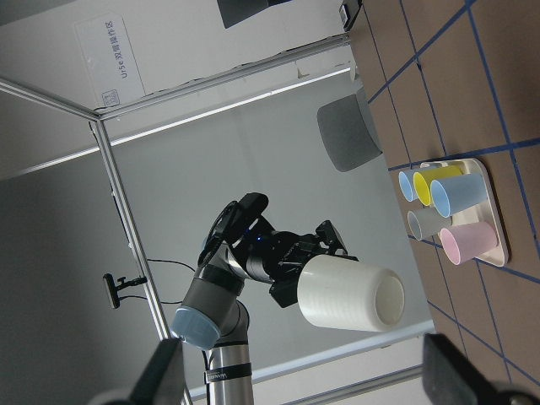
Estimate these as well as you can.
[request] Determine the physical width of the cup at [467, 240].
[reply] 6 centimetres
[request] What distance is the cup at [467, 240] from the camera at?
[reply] 75 centimetres
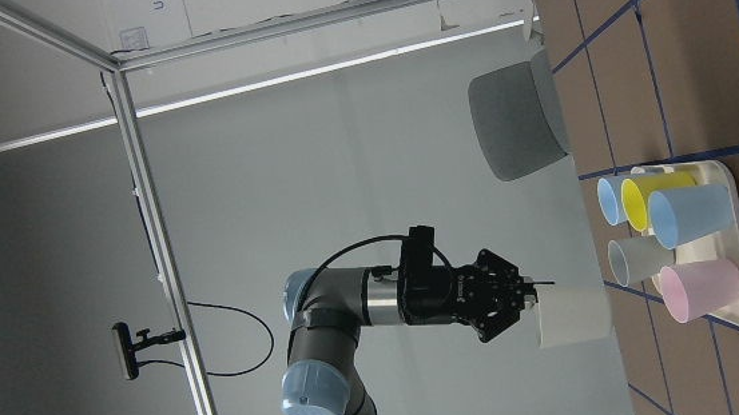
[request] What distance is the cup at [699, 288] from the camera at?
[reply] 77 centimetres
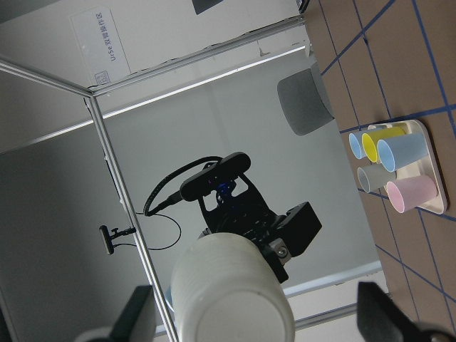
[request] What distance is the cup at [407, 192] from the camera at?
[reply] 73 centimetres
